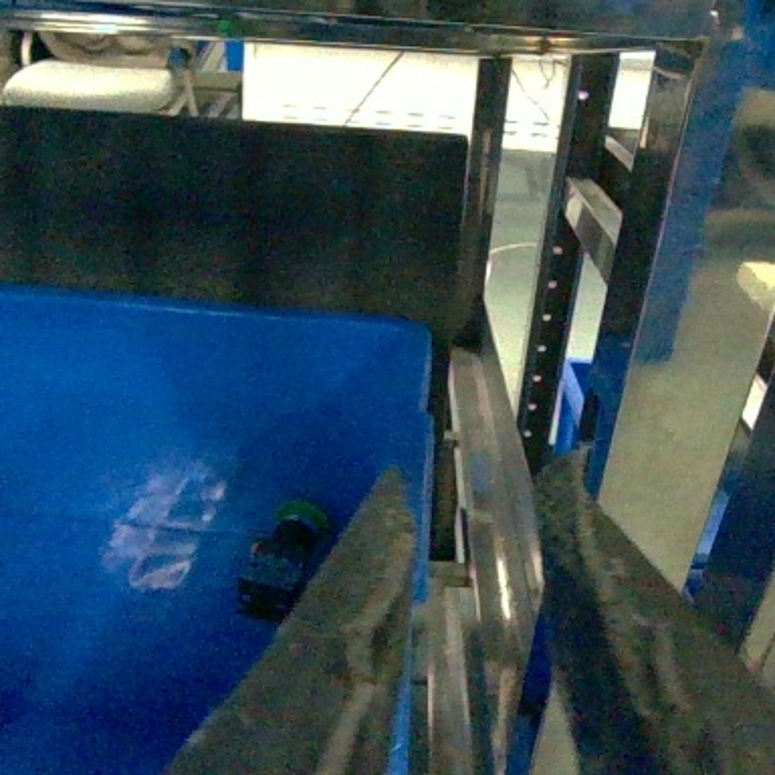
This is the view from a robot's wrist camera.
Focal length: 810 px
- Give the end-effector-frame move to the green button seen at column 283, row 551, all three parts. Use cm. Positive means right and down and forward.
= -8.9, +31.7, +28.3
